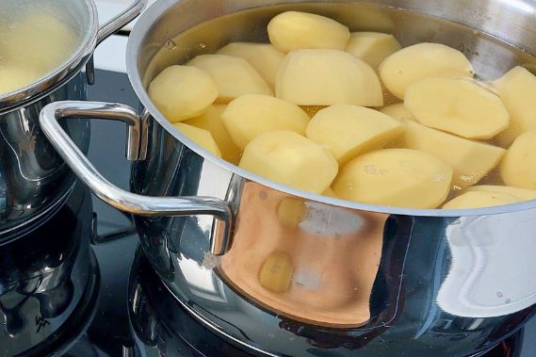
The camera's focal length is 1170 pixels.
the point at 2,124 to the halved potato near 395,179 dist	17.9 cm.
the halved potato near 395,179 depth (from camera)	51.1 cm.
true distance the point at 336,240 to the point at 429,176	7.2 cm.
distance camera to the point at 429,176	51.3 cm.
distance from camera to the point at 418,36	61.8 cm.
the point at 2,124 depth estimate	53.8 cm.
